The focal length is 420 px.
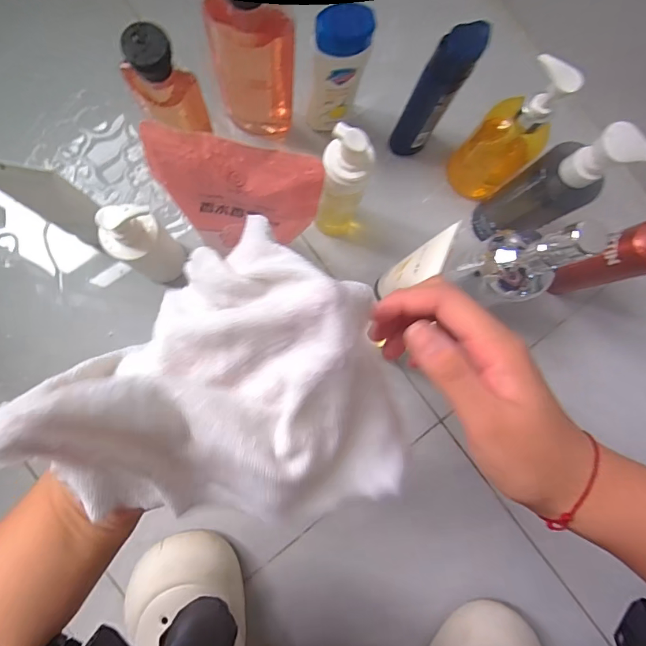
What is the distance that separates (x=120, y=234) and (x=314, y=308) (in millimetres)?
252

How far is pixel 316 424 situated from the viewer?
8.34 inches

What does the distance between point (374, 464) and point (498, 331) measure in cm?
10.2

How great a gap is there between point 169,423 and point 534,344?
48.3 centimetres

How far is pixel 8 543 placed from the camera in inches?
8.67

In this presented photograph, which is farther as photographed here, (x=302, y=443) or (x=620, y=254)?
(x=620, y=254)

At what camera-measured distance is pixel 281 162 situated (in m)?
0.306

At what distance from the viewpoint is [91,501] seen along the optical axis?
8.37 inches

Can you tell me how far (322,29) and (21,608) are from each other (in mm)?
465

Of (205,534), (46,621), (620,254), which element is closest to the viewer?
(46,621)

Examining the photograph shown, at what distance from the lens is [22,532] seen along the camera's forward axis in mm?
223

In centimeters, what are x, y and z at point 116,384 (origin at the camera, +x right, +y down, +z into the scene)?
(-8.6, 2.6, 17.4)

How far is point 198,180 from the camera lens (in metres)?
0.334

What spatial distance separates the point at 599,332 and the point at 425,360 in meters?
0.440

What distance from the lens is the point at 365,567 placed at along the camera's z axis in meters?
0.485

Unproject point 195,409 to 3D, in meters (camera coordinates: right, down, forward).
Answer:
(-0.058, 0.039, 0.190)

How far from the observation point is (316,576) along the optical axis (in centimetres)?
47.5

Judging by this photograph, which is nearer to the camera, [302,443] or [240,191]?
[302,443]

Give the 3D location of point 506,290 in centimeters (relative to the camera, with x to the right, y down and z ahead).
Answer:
(18.5, -3.2, 42.4)

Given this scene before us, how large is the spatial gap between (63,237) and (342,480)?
451 millimetres

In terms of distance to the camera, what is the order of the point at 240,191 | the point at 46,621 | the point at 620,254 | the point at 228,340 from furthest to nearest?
the point at 620,254
the point at 240,191
the point at 46,621
the point at 228,340

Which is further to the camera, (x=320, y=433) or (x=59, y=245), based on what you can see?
(x=59, y=245)

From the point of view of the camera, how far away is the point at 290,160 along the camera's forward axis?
0.304 meters
